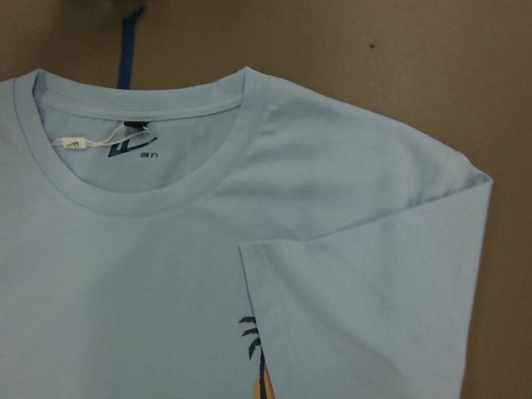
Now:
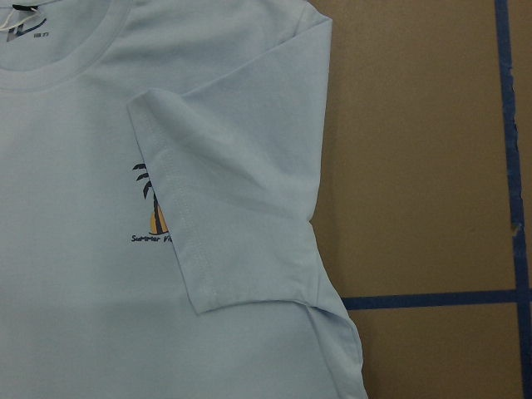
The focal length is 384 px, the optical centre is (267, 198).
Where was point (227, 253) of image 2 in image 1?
out of view
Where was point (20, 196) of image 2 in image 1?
[104, 340]
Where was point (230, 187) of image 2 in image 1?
[356, 362]
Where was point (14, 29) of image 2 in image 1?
[118, 145]
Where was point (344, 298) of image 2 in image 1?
out of view
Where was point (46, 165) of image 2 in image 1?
[139, 307]
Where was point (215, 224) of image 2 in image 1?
out of view
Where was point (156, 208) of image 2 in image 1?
[262, 372]
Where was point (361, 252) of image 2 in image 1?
out of view
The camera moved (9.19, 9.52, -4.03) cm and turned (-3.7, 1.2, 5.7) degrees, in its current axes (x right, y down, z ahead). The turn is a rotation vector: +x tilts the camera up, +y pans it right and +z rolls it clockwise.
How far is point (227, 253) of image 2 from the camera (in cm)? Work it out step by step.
Match in image 1: out of view, so can't triangulate
Estimated depth ~ 30.1 cm
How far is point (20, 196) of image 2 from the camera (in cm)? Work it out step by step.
Match in image 1: (104, 340)
Lens distortion: small
With the camera's turn undone = (104, 340) rotated by (3.7, -1.2, -5.7) degrees = (112, 329)
Parallax in y = 329 - 196 = 133 px
Pixels from centre = 329 - 198 = 131 px
Depth = (focal length * move down - pixels from centre * move ahead) / parallax = (384 * 9.52 - 131 * (-4.03)) / 133 = (3655.68 - (-527.93)) / 133 = 4183.61 / 133 = 31.5 cm
